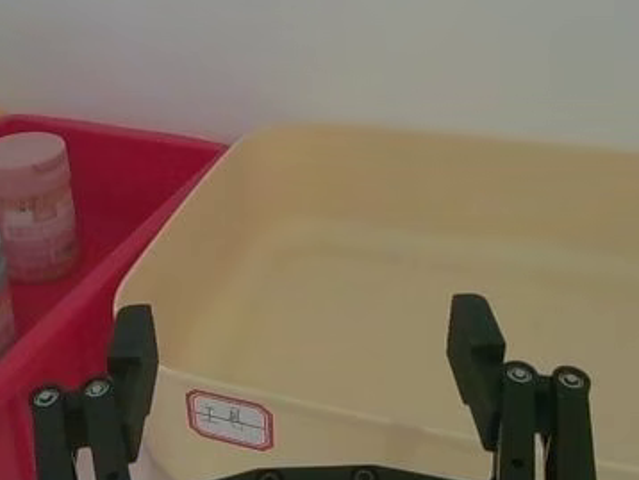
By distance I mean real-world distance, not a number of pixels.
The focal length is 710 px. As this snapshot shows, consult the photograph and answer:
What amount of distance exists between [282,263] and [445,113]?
0.453 ft

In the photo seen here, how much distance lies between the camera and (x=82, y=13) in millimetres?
450

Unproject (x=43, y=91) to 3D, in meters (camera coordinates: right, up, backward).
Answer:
(-0.201, 0.108, -0.492)

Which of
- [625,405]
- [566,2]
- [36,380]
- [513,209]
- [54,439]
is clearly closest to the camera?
[54,439]

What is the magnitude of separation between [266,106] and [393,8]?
10.3 centimetres

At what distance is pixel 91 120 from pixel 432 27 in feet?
0.820

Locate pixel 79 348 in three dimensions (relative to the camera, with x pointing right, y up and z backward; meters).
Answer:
(-0.101, -0.046, -0.294)

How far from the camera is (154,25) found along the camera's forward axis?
0.442 meters

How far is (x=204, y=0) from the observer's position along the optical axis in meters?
0.426

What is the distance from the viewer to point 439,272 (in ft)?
1.459

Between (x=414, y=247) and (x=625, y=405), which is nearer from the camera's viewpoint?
(x=625, y=405)

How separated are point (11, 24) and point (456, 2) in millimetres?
304

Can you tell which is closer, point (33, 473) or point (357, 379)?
point (33, 473)

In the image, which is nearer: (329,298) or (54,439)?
(54,439)

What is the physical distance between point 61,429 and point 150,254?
0.598 feet

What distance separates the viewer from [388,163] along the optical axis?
1.466 feet

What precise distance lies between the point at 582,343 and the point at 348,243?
6.23 inches

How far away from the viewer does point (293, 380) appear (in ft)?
1.202

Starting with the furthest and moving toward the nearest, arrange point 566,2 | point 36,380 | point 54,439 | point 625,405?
point 566,2, point 625,405, point 36,380, point 54,439

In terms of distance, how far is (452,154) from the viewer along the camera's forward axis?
0.429m

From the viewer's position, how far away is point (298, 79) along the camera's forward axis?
43.8 cm

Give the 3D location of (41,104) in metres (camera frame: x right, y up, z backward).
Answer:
(-0.205, 0.100, -0.498)

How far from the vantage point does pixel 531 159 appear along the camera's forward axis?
1.361 ft
